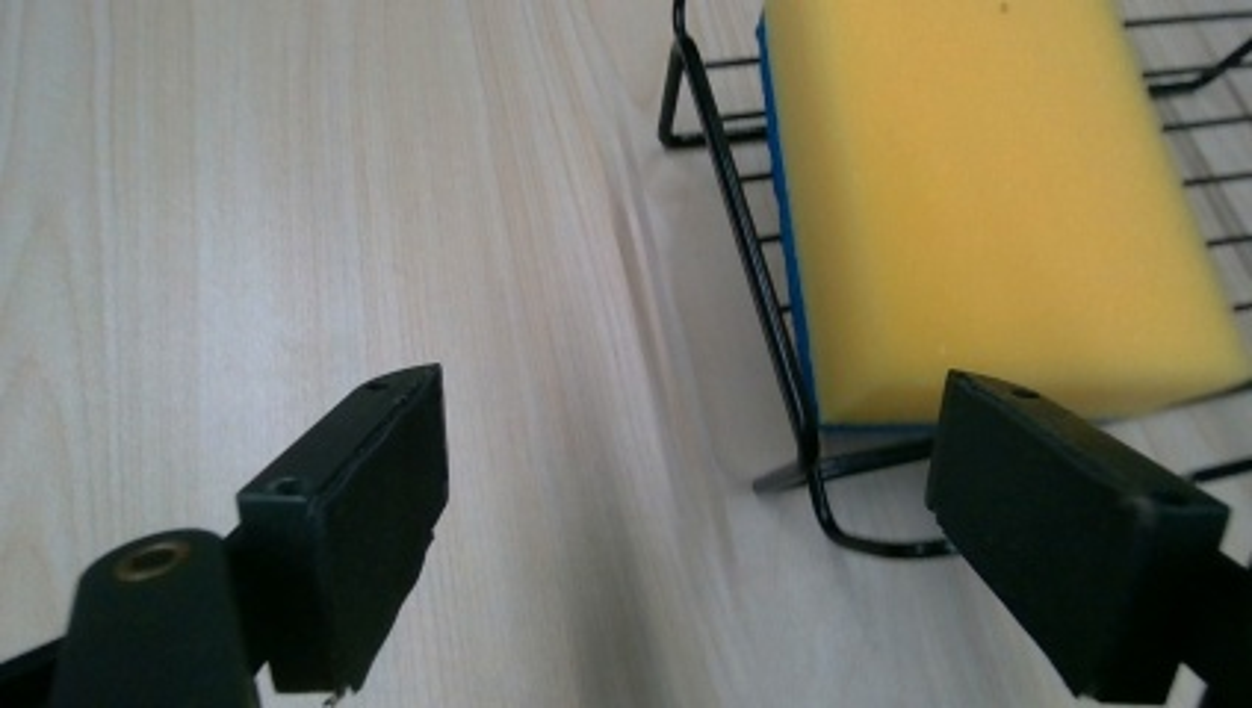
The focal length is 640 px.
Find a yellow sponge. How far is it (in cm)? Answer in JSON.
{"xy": [981, 190], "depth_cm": 12.2}
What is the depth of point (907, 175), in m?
0.12
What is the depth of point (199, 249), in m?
0.17
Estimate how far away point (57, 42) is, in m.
0.19
